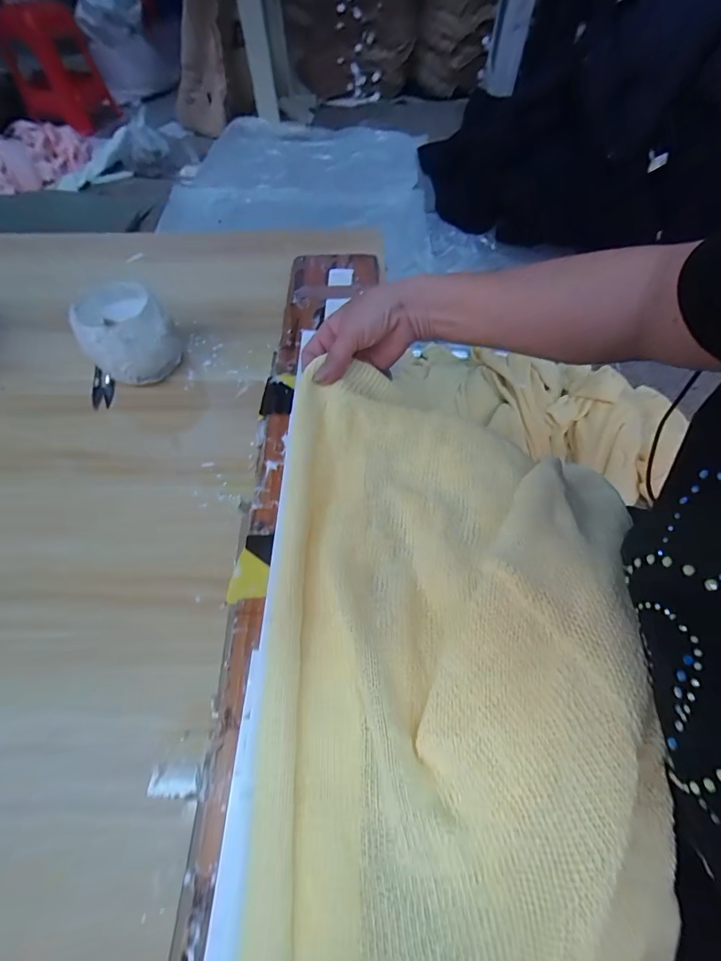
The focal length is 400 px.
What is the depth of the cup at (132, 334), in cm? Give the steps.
Edge pixels: (73, 334), (179, 334)
Actual size ≈ 11.4 cm
Size in the image = 179 - 73 = 106 px
Distance from the camera = focal length × actual size / size in the image = 400 × 11.4 / 106 = 43.0 cm
